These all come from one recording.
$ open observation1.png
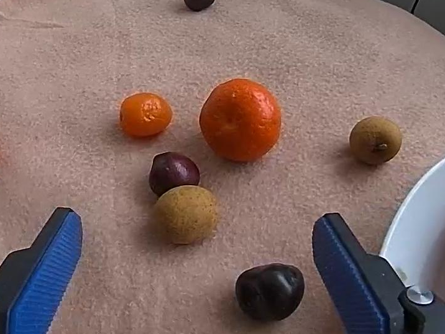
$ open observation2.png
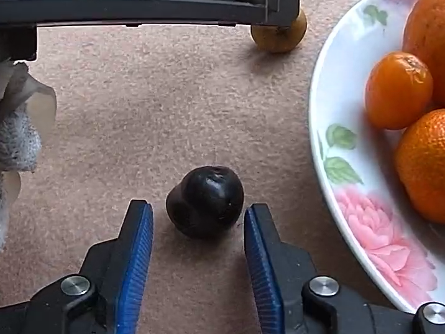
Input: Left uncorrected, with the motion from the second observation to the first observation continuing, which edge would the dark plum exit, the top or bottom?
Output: bottom
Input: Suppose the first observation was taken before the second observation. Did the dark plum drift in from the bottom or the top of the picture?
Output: the bottom
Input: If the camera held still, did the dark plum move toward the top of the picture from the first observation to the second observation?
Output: yes
